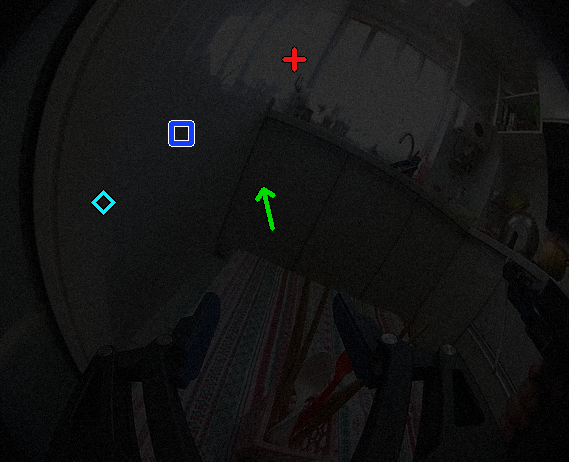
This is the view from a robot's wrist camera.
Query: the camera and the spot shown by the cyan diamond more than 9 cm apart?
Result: yes
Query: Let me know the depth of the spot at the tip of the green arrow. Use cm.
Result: 98.4 cm
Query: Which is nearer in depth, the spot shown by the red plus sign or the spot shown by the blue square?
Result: the spot shown by the blue square
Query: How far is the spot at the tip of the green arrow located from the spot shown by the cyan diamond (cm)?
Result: 87.1 cm
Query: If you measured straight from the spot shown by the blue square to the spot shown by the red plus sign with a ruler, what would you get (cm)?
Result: 76.8 cm
